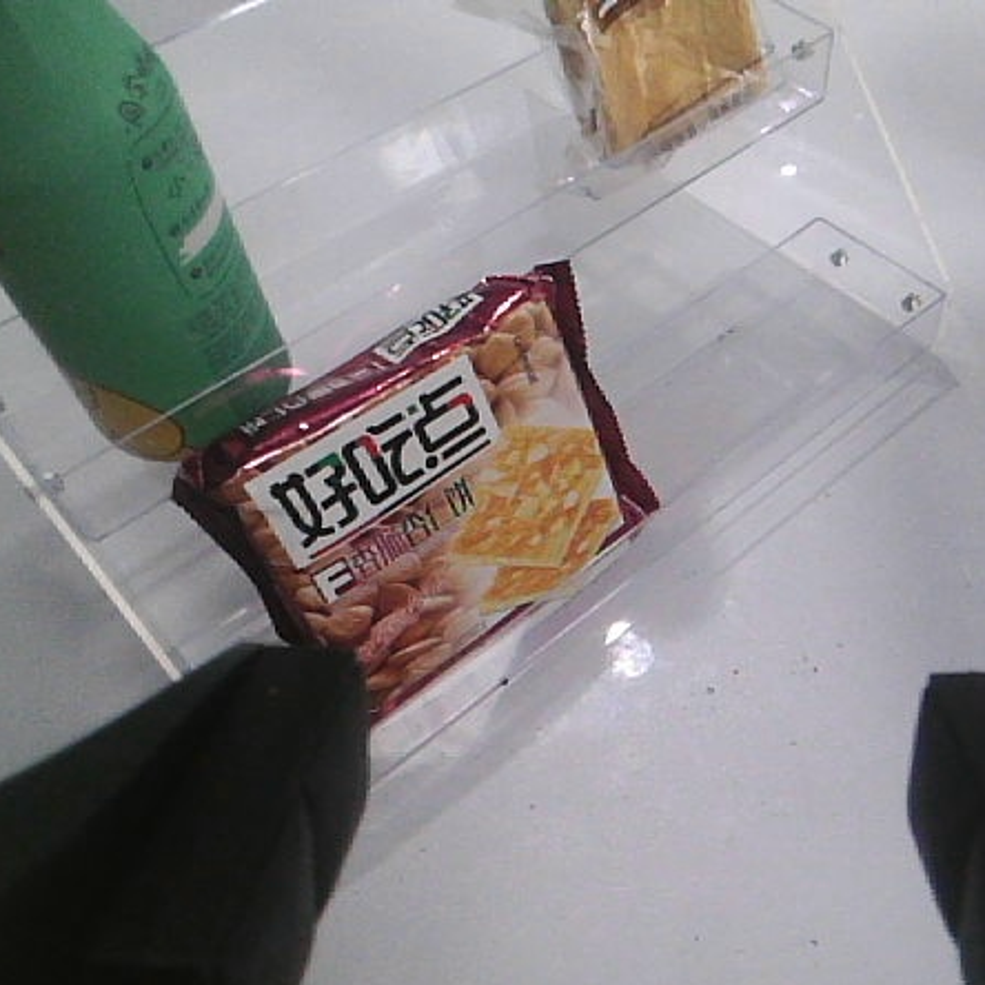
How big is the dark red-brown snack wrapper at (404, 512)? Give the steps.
Physical size ≈ 13.5 cm
Endpoints: (264, 600), (599, 392)
Apparent size = √((599 − 264)² + (600 − 392)²) = 394 px
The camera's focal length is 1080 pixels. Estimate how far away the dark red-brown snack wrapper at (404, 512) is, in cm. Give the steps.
Depth = focal length × physical size ÷ apparent size = 1080 × 13.5 ÷ 394 = 37.0 cm
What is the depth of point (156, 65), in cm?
28.8
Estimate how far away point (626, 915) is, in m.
0.363
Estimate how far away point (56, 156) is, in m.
0.271
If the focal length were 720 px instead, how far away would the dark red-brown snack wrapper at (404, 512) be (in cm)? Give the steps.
Depth = focal length × physical size ÷ apparent size = 720 × 13.5 ÷ 394 = 24.7 cm
